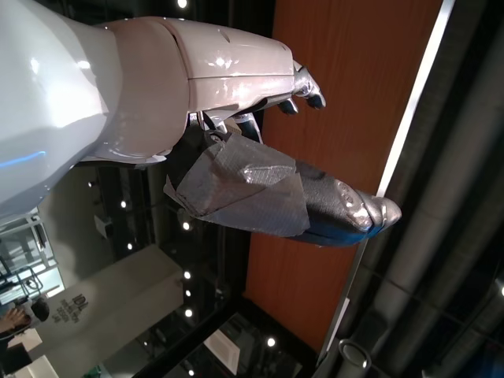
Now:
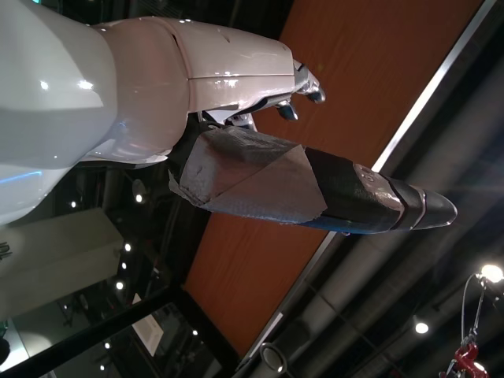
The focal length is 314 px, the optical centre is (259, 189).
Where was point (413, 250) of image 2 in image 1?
[476, 211]
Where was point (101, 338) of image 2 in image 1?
[178, 360]
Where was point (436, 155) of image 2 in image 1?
[474, 105]
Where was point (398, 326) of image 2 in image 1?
[482, 294]
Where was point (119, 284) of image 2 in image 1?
[188, 312]
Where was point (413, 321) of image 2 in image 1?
[496, 286]
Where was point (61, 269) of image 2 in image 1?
[133, 309]
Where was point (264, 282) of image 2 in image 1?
[322, 271]
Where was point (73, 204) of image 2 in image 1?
[129, 246]
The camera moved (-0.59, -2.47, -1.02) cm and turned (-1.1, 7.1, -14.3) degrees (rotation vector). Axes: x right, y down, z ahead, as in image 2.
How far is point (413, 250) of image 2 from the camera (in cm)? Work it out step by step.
Same point in image 1: (476, 211)
Lens distortion: small
Corrected for the turn = (476, 211) rotated by (1.1, -7.1, 14.3) degrees = (412, 248)
Parallax in y = 248 - 250 = -2 px, too small to triangulate
Depth: about 272.7 cm
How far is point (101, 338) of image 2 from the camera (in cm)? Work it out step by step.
Same point in image 1: (178, 360)
Lens distortion: small
Corrected for the turn = (178, 360) rotated by (1.1, -7.1, 14.3) degrees = (95, 329)
Parallax in y = 329 - 338 = -9 px, too small to triangulate
Depth: about 71.0 cm
